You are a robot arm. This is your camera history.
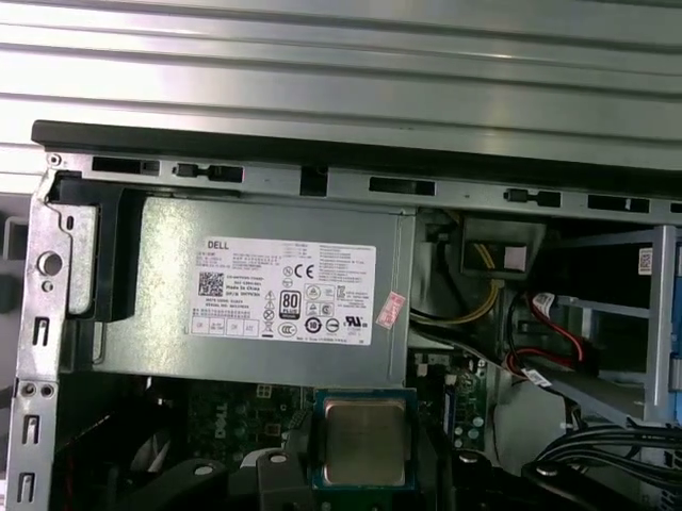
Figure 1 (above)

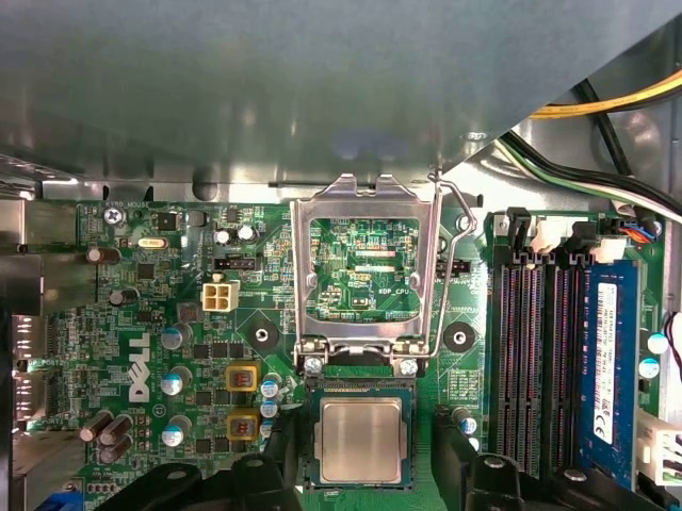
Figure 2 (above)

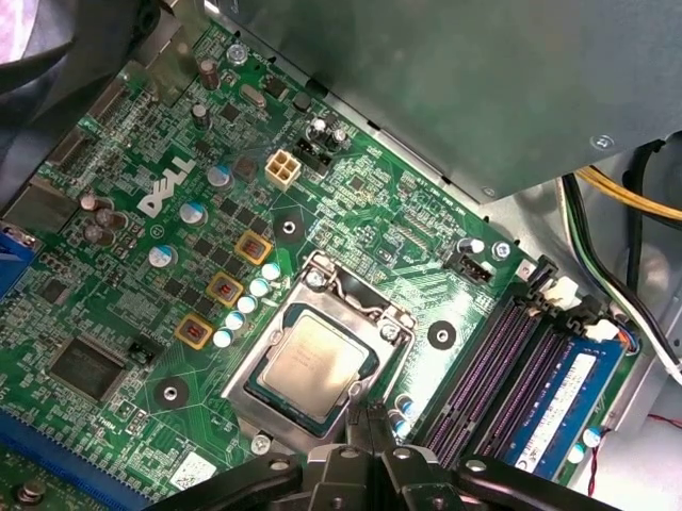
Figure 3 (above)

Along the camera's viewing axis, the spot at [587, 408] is fifteen centimetres out.
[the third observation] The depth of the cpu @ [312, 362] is sixteen centimetres.
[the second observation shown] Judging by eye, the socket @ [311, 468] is sixteen centimetres from the camera.
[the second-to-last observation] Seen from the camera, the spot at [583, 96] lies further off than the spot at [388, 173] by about three centimetres.
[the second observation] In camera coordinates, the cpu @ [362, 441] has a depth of fifteen centimetres.
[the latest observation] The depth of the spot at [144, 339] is fifteen centimetres.
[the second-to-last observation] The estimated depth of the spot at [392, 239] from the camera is sixteen centimetres.
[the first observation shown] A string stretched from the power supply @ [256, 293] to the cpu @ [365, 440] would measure seven centimetres.
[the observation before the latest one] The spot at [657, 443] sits fourteen centimetres from the camera.
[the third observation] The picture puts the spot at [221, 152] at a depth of sixteen centimetres.
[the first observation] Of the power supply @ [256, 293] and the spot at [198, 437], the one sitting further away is the spot at [198, 437].
